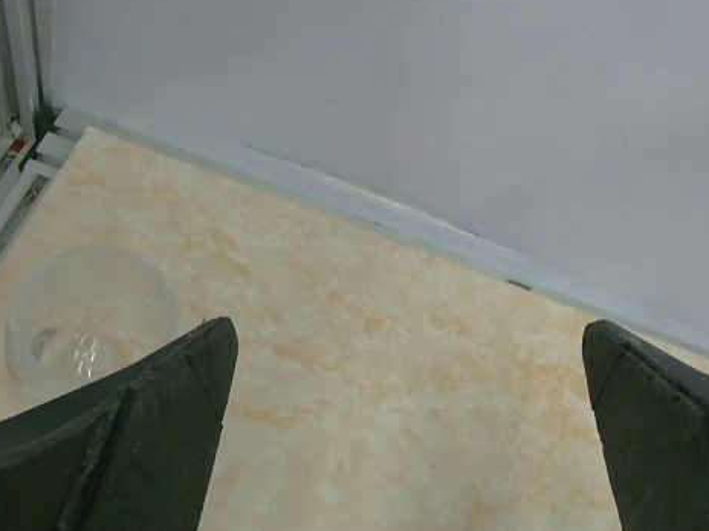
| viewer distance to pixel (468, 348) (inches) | 20.0 |
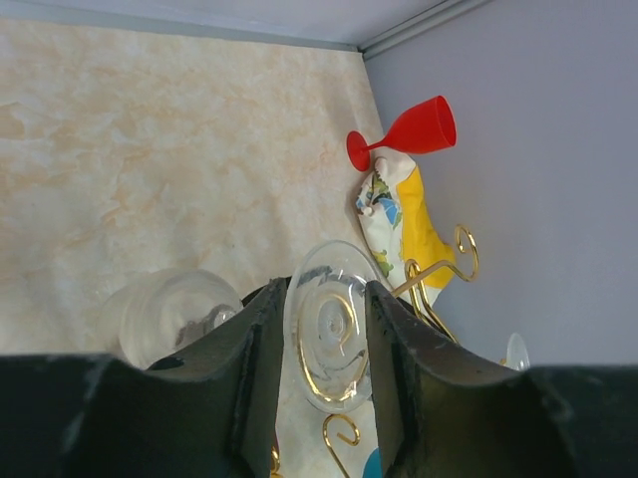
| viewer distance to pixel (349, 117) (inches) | 27.5 |
